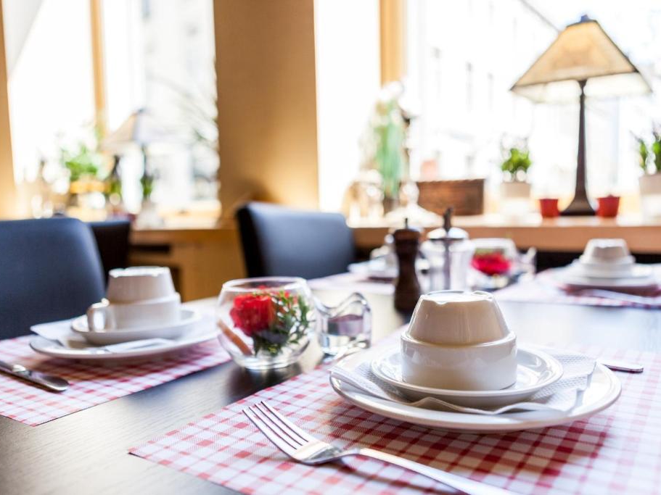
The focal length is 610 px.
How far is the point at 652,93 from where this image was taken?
212 centimetres

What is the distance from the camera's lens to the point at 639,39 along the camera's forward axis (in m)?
2.41

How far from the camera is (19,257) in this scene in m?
1.24

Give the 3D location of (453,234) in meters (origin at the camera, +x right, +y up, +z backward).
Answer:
(0.26, 0.03, -1.29)

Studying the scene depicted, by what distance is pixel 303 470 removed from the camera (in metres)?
0.45

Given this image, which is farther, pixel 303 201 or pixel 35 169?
pixel 35 169

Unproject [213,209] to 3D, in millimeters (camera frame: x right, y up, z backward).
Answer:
(-696, 225, -3604)

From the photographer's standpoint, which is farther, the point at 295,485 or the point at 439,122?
the point at 439,122

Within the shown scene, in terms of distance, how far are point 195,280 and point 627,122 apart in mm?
2084

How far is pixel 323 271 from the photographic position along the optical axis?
81.4 inches

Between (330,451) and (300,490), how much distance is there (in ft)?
0.19

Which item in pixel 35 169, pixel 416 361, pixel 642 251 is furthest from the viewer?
pixel 35 169

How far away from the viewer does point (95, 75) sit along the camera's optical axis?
420 cm

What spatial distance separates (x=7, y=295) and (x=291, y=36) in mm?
1797

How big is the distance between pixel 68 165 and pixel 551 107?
112 inches

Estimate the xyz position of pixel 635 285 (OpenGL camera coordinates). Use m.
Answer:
(0.63, -0.08, -1.26)

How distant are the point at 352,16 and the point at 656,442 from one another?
2553 mm

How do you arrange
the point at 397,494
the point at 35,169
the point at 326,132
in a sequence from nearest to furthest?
the point at 397,494 < the point at 326,132 < the point at 35,169

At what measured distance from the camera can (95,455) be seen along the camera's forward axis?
493mm

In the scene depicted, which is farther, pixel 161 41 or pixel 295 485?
pixel 161 41

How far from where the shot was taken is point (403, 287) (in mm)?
1211

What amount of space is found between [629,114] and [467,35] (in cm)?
85

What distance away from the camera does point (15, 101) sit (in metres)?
3.81
